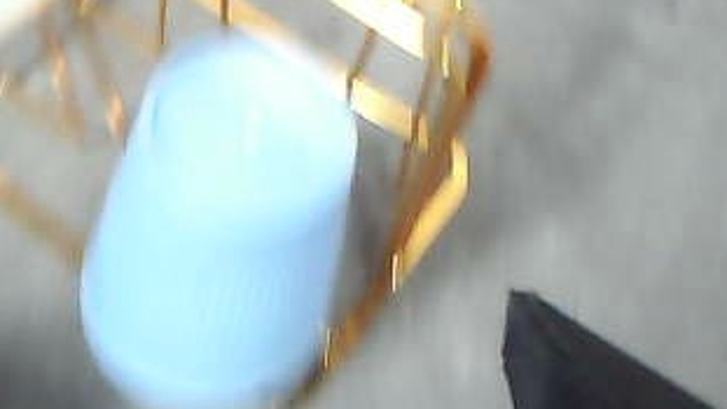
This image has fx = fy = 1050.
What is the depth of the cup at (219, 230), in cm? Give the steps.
Physical span ≈ 6.4 cm
Edge pixels: (108, 193), (337, 269)
Span in pixels = √((337 − 108)² + (269 − 193)²) = 241 px
Depth = focal length × physical span ÷ span in pixels = 1050 × 6.4 ÷ 241 = 27.9 cm
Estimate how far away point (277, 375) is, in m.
0.299
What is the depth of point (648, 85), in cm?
43.3
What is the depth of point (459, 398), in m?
0.373
